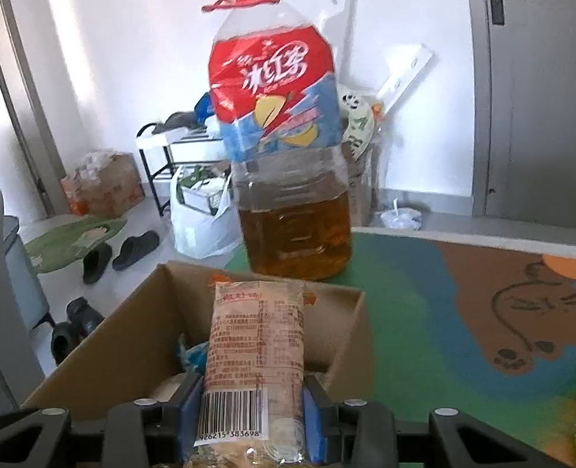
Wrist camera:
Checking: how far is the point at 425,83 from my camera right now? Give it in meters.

I'd estimate 1.646 m.

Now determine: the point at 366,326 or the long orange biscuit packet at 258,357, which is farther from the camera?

The point at 366,326, it's more distant.

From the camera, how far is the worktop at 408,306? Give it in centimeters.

About 37.6 cm.

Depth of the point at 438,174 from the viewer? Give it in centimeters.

I'd say 184.3 cm.

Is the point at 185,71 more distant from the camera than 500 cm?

No.

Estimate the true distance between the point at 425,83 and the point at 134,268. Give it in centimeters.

153.7 cm

